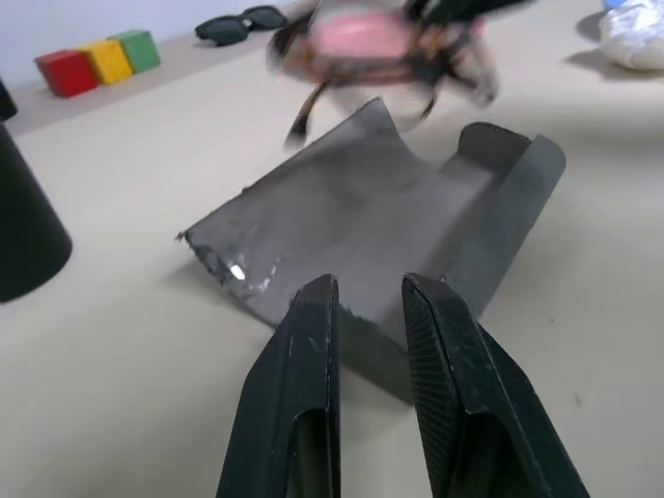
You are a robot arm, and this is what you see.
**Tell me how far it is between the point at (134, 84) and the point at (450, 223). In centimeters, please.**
43.0 centimeters

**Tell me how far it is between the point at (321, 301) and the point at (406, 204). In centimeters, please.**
15.0 centimeters

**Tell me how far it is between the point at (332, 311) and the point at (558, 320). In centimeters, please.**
11.4 centimeters

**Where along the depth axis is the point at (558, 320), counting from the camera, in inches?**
6.1 inches

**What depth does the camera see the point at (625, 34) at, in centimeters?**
31.5 centimeters

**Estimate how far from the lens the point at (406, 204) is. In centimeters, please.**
22.2 centimeters

